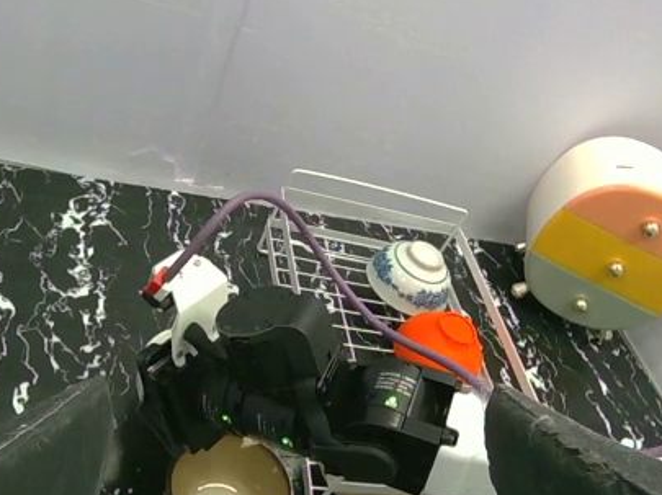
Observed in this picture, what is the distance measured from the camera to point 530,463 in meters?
0.12

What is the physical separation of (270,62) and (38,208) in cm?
33.7

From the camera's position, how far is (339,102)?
0.88 metres

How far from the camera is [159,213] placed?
2.766 feet

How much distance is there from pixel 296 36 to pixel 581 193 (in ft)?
1.41

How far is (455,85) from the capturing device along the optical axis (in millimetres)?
904

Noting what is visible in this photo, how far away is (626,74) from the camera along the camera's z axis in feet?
3.11

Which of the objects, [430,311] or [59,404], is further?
[430,311]

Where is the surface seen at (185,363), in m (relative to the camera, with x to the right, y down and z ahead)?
(-0.111, 0.089, 0.480)

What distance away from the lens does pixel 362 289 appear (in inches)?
34.61

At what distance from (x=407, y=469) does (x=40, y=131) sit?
0.65 meters

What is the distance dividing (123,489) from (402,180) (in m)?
0.62

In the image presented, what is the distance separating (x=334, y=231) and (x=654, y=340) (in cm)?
58.7

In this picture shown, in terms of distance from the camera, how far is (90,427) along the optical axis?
0.423 feet

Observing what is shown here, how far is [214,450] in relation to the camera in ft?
1.86

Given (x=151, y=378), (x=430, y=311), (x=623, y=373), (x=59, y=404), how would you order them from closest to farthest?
(x=59, y=404) < (x=151, y=378) < (x=430, y=311) < (x=623, y=373)

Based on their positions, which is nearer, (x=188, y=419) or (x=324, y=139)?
(x=188, y=419)

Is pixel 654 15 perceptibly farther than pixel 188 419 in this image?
Yes

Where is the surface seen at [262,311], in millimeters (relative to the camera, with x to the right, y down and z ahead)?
(-45, 42, 421)

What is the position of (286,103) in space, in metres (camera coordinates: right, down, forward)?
(-0.059, -0.188, 0.865)

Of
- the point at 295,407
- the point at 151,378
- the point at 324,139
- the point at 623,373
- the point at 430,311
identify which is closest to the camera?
the point at 295,407

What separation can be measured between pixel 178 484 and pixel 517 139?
2.339ft

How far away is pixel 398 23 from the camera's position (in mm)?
827
